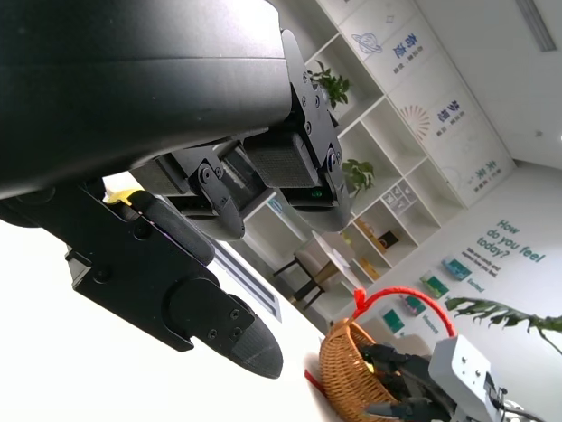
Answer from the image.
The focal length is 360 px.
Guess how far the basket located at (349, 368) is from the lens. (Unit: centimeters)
50.3 cm
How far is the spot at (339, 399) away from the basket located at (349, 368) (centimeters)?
4.7 cm
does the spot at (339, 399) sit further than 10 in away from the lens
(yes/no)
yes
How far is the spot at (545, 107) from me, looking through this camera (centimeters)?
293.3 cm
